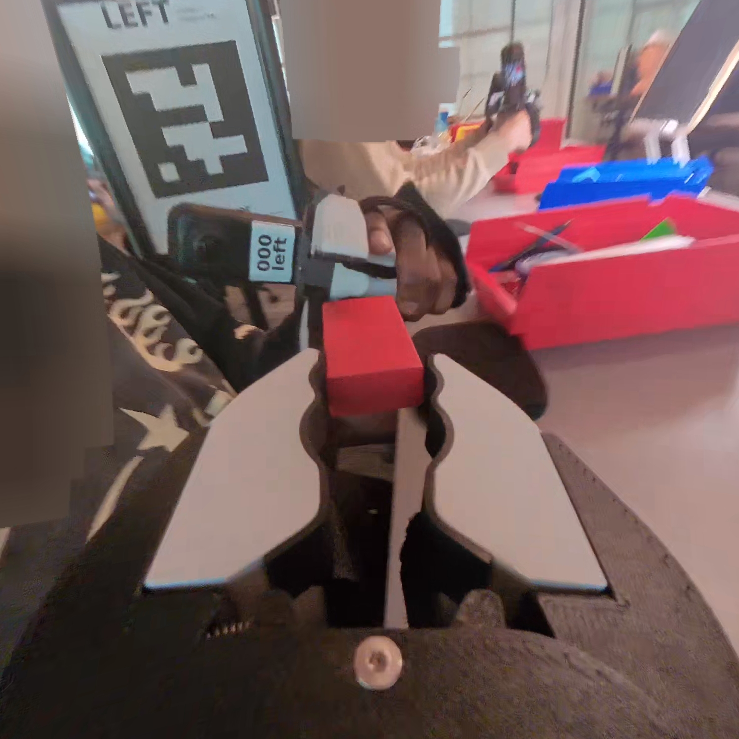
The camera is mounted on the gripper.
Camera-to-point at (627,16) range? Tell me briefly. Somewhere near 175.0in.
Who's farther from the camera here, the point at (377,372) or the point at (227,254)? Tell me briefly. The point at (227,254) is deeper.
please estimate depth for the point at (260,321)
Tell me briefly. 26.5in, roughly.
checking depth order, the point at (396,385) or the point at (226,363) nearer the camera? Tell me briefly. The point at (396,385).
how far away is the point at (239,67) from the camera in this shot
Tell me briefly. The point at (239,67) sits about 19.9in away.
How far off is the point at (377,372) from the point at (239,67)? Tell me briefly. Roughly 21.8in.
